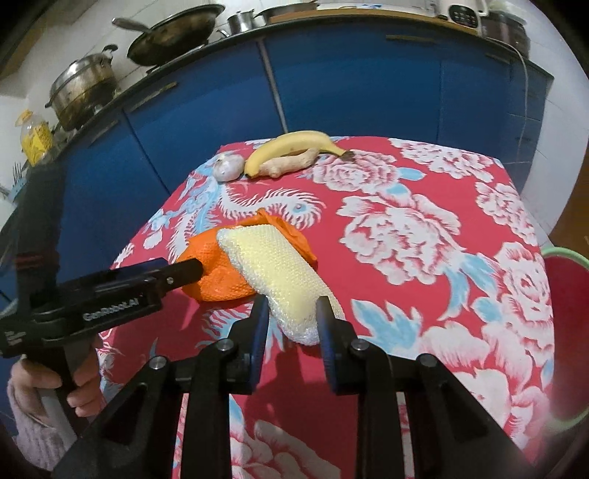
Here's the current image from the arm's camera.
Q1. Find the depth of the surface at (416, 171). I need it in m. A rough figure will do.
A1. about 0.26 m

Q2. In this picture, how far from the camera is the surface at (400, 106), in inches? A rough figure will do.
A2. about 19 in

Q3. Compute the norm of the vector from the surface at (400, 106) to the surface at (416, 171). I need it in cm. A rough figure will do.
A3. about 37 cm

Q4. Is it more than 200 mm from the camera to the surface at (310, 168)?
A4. yes

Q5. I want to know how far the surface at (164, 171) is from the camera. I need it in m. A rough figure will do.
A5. about 0.54 m

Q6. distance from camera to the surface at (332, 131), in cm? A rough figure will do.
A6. about 53 cm

